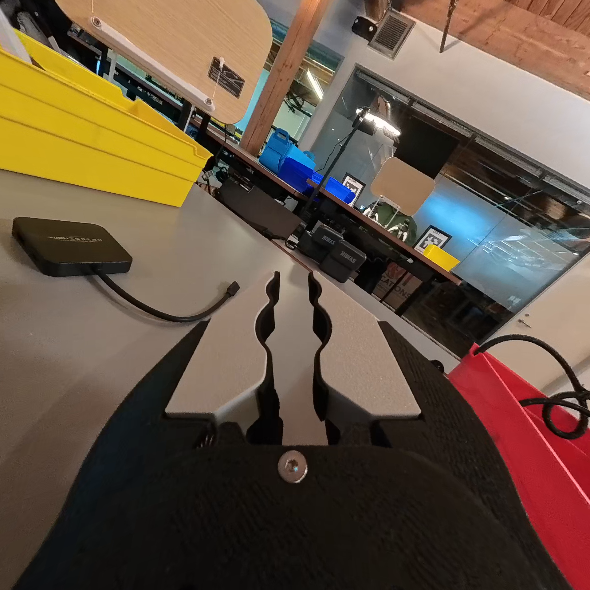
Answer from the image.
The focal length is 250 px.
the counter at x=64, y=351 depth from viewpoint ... 144 mm.
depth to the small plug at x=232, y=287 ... 289 mm.
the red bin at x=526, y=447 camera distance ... 150 mm.
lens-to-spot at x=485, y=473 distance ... 52 mm.
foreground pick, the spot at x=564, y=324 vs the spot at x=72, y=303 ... The spot at x=72, y=303.
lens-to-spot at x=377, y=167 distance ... 3643 mm.
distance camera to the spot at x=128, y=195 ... 346 mm.
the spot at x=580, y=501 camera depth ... 111 mm.
